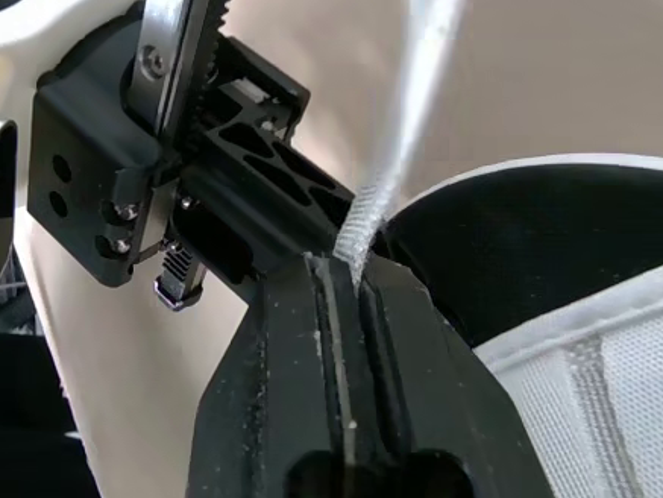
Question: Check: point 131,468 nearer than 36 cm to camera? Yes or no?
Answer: Yes

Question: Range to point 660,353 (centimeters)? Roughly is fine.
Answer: About 8 cm

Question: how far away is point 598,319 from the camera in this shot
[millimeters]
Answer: About 84 mm

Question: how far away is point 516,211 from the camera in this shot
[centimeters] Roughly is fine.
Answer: About 13 cm

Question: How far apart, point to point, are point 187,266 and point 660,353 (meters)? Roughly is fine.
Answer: About 0.11 m

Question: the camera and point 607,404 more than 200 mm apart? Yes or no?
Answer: No

